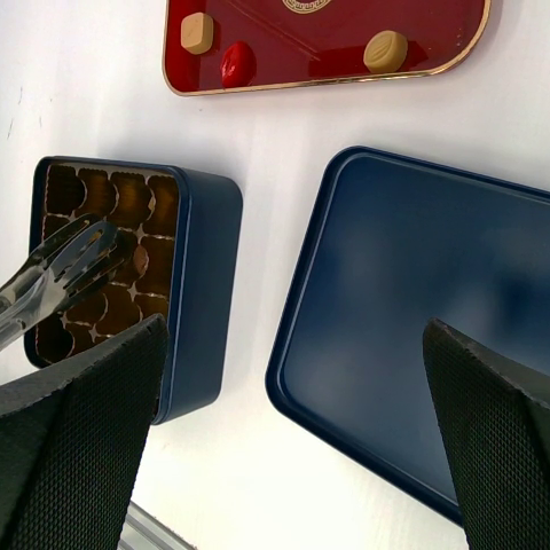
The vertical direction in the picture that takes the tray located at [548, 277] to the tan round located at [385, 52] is up.
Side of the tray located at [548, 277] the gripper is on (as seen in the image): left
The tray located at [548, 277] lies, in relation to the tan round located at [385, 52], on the right side of it in the image.
